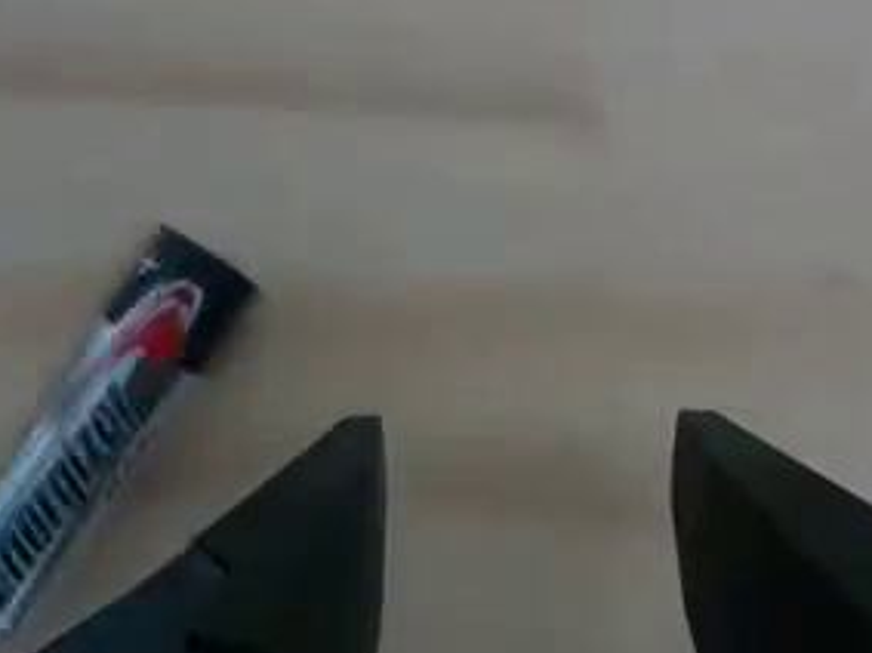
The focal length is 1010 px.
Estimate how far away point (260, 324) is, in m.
0.126
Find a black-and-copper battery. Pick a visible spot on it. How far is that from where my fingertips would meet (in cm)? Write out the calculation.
Where the fingertips would meet: pixel (511, 447), depth ≈ 10.9 cm
Black-and-copper battery: pixel (177, 303), depth ≈ 12.3 cm
Forward = object depth - fingertip depth = 12.3 - 10.9 = 1.4 cm
Right of the fingertips ≈ -4.0 cm
Down from the fingertips ≈ -1.5 cm
Total distance = √(forward² + right² + down²) = √(1.4² + (-4.0)² + (-1.5)²) = 4.5 cm
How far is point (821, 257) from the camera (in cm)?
13.5
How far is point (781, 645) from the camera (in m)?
0.075
